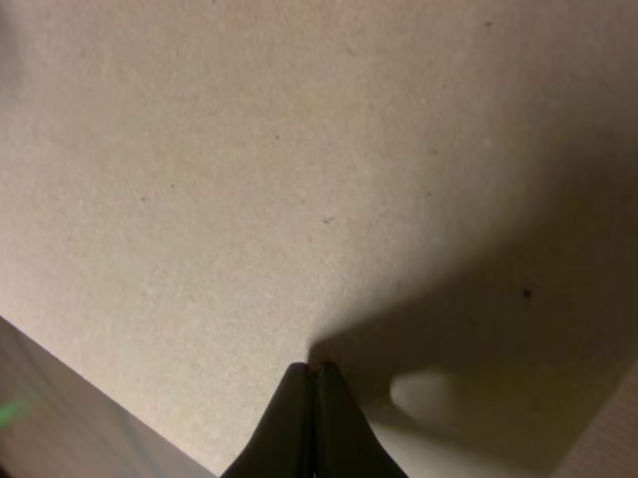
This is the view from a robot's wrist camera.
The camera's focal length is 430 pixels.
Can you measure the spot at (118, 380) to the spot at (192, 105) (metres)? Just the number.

0.083

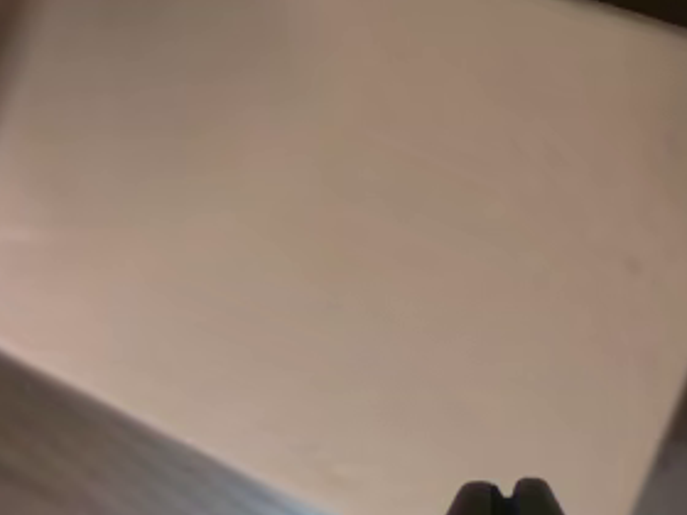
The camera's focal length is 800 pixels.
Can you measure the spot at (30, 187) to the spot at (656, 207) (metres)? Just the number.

0.160

